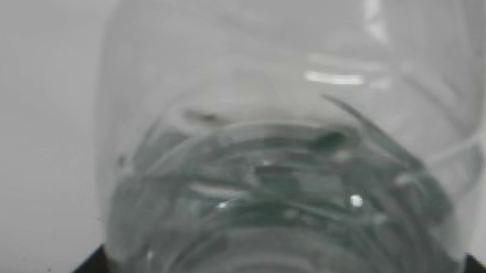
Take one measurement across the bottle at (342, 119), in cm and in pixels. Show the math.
Physical size ≈ 19.8 cm
Edge pixels: (98, 119), (481, 119)
Size in the image = 481 - 98 = 383 px
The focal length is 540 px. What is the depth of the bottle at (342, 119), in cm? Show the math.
Distance = focal length * physical size / size in the image = 540 * 19.8 / 383 = 27.9 cm
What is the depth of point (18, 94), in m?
0.296
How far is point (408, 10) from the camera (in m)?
0.404
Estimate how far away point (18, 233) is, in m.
0.200
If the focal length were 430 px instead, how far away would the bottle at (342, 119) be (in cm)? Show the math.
Distance = focal length * physical size / size in the image = 430 * 19.8 / 383 = 22.2 cm
